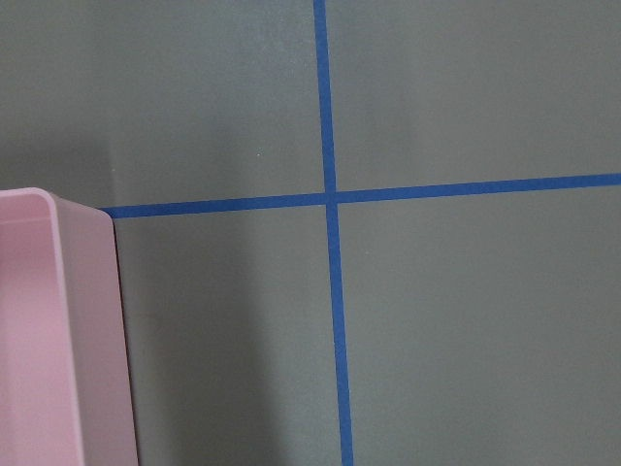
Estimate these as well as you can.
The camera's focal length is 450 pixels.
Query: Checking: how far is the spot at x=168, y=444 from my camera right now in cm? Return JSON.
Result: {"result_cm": 38.9}
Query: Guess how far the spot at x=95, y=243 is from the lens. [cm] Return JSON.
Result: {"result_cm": 34.3}
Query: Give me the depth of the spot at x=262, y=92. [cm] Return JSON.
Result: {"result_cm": 38.7}
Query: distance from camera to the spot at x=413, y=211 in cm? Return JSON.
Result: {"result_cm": 38.8}
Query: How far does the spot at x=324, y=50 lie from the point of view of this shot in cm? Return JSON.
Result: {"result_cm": 38.7}
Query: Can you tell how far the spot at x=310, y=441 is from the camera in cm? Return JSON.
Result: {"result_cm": 38.9}
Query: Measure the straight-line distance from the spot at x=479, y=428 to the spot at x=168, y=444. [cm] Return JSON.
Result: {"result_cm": 27.1}
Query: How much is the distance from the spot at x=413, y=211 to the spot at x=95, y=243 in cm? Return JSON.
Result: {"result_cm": 25.9}
